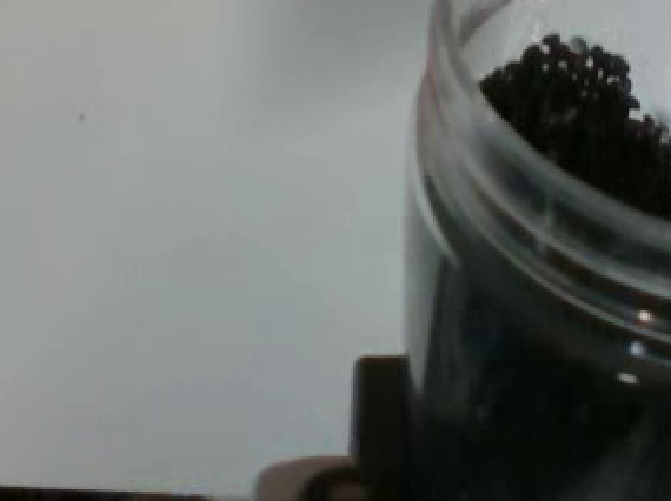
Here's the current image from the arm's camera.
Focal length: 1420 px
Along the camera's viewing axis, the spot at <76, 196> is 347 millimeters out.
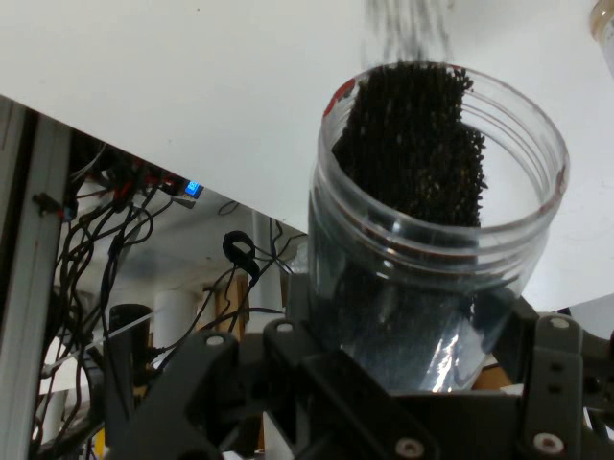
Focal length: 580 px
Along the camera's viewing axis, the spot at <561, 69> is 366 millimeters out.
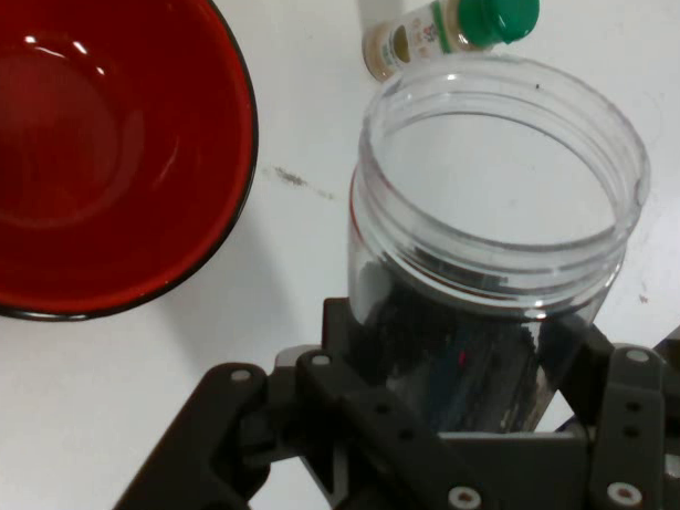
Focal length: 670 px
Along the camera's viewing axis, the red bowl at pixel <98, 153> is 309 millimeters out.
